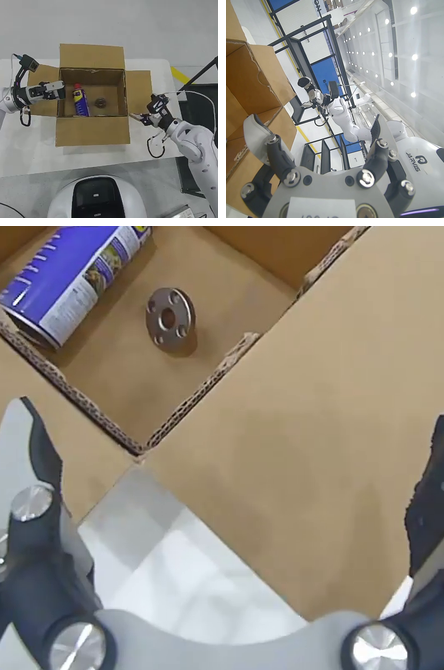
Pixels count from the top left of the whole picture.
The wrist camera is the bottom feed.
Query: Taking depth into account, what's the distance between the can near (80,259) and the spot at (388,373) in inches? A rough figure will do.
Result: 11 in
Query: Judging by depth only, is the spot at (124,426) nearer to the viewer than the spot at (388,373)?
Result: No
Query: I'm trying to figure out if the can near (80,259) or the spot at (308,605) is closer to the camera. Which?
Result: The spot at (308,605)
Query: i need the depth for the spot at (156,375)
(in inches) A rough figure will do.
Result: 14 in
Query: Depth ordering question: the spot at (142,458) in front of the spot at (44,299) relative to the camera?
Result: Yes
